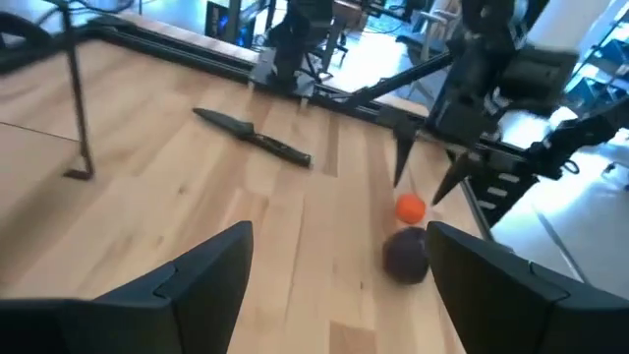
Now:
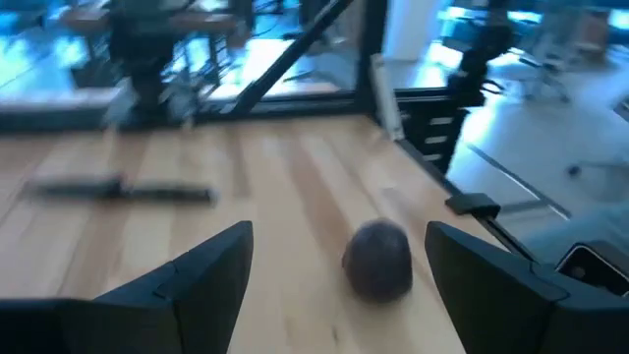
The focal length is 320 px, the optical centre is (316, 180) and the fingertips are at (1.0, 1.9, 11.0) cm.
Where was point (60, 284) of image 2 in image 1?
[203, 190]
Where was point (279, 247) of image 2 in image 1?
[343, 219]
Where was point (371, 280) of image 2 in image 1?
[399, 264]
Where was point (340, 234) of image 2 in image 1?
[388, 228]
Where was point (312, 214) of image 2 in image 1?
[373, 207]
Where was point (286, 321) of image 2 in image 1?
[334, 265]
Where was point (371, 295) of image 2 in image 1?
[394, 274]
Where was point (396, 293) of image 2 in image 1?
[411, 280]
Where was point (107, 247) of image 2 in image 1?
[235, 173]
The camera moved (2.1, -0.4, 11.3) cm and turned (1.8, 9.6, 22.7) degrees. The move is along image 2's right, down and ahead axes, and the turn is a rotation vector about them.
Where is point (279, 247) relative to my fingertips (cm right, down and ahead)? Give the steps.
Match in image 1: (343, 219)
Lens distortion: small
Without the rotation = (343, 219) rotated by (-1.8, -9.6, -22.7) degrees = (306, 226)
Parallax in x = 306 − 279 = 27 px
Pixels from centre = 306 − 316 = -10 px
Depth = (focal length × move right − pixels from centre × move ahead) / parallax = (320 × 2.1 − (-10) × 11.3) / 27 = (672 − (-113)) / 27 = 785 / 27 = 29.1 cm
Right of the camera = (x − centre x) × depth / focal length = (279 − 316) × 29.1 / 320 = -3.4 cm
Down from the camera = (y − centre y) × depth / focal length = (247 − 180) × 29.1 / 320 = 6.1 cm
Offset = (right, down, depth) − fingertips = (-3.4, 6.1, 29.1) − (1.0, 1.9, 11.0) = (-4.4, 4.2, 18.1) cm
Between the fingers? no
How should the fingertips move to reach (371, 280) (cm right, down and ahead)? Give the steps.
Match in image 1: (399, 264)
Lens distortion: small
Without the rotation = (399, 264) rotated by (-1.8, -9.6, -22.7) degrees = (372, 244)
Parallax in y = 244 − 280 = -36 px
Pixels from centre = 244 − 180 = 64 px
Depth = (focal length × move down − pixels from centre × move ahead) / parallax = (320 × (-0.4) − 64 × 11.3) / (-36) = (-128 − 723.2) / (-36) = -851.2 / (-36) = 23.6 cm
Right of the camera = (x − centre x) × depth / focal length = (371 − 316) × 23.6 / 320 = 4.1 cm
Down from the camera = (y − centre y) × depth / focal length = (280 − 180) × 23.6 / 320 = 7.4 cm
Offset = (right, down, depth) − fingertips = (4.1, 7.4, 23.6) − (1.0, 1.9, 11.0) = (3.1, 5.5, 12.6) cm
Between the fingers? no
